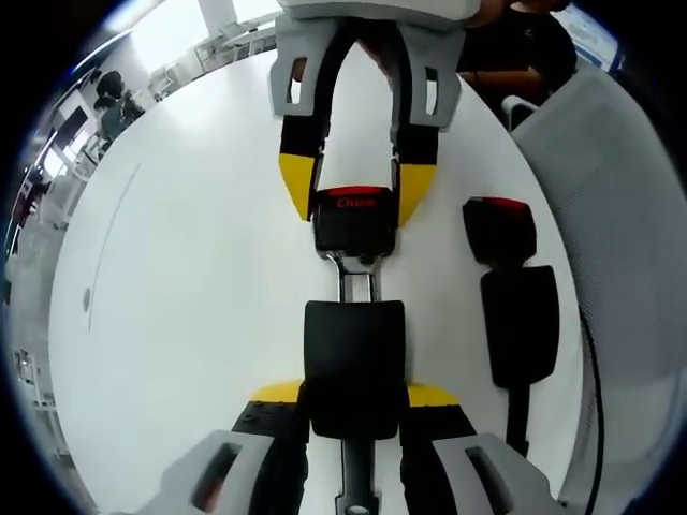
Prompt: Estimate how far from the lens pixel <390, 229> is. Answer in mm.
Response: Depth: 132 mm.

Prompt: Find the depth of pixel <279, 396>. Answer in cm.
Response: Maybe 8.2 cm.

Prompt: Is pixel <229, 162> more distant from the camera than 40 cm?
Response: No

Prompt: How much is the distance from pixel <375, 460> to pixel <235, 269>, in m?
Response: Somewhere around 0.155 m.

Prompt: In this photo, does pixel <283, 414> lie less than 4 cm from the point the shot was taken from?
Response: No

